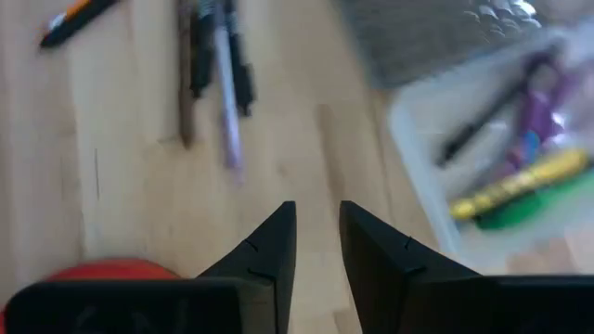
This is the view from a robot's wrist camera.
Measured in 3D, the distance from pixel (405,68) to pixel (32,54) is 0.29 m.
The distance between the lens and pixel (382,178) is 0.24 m.
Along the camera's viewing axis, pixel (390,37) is 0.25 m out.
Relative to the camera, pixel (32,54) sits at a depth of 0.22 m.
